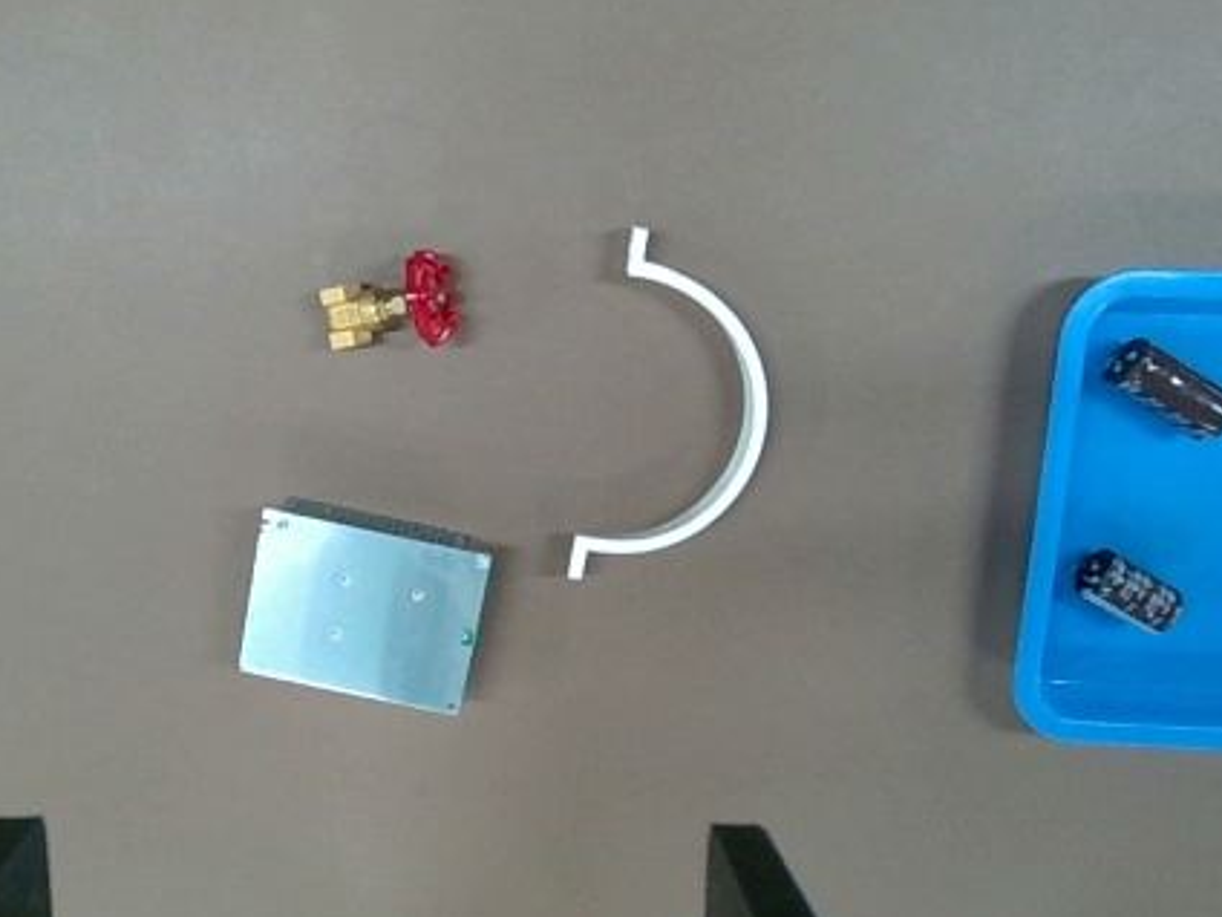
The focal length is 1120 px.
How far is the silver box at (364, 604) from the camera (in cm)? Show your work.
Physical size ≈ 13.0 cm
Opposite edges: (252, 581), (477, 628)
Size in the image = sqrt((477 - 252)^2 + (628 - 581)^2) = 230 px
Distance = focal length * physical size / size in the image = 1120 * 13.0 / 230 = 63.3 cm
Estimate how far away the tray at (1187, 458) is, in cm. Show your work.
Physical size ≈ 26.3 cm
Opposite edges: (1187, 272), (1187, 745)
Size in the image = 745 - 272 = 473 px
Distance = focal length * physical size / size in the image = 1120 * 26.3 / 473 = 62.3 cm
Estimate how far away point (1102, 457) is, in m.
0.623
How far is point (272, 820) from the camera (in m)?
0.700
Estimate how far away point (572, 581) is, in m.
0.657
